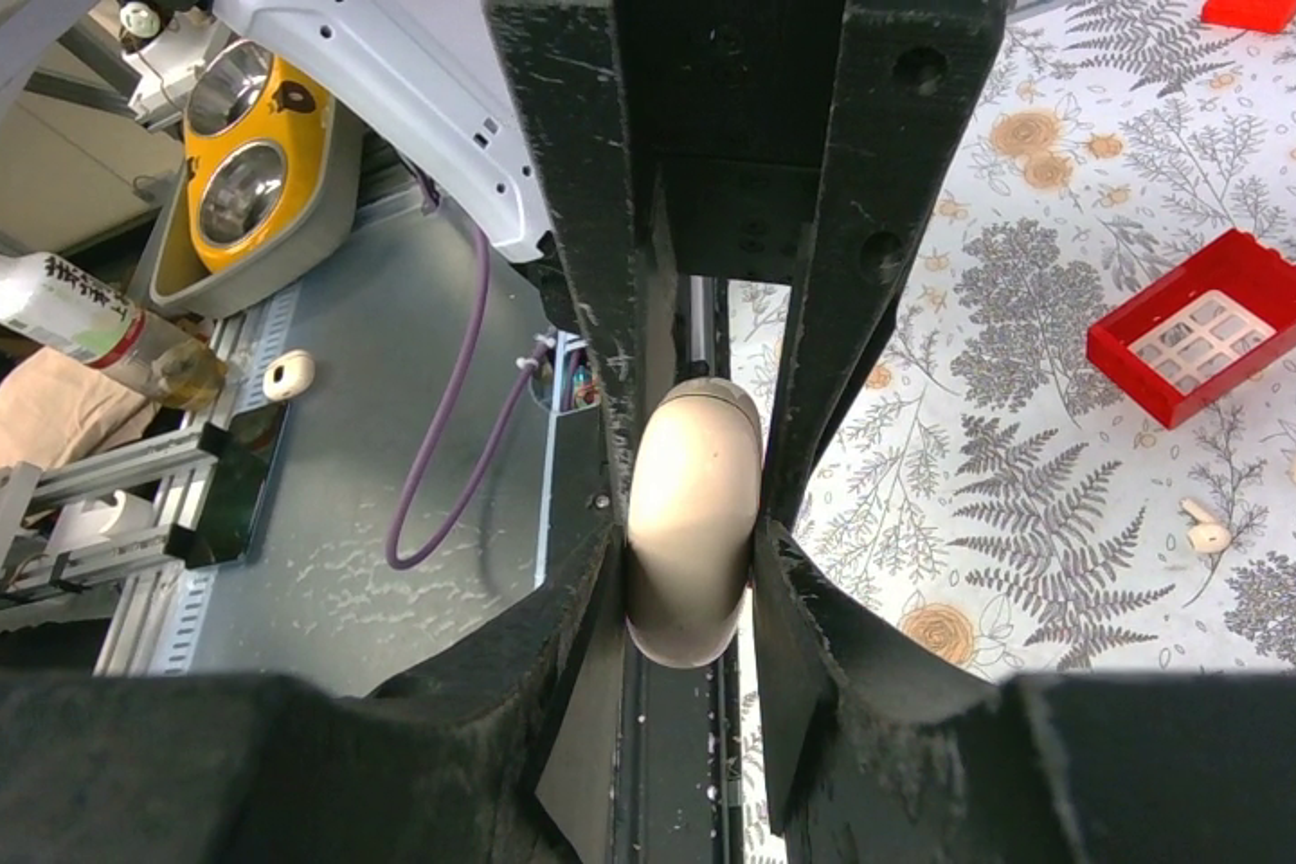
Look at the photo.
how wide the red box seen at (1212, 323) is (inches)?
2.8
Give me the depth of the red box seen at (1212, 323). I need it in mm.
436
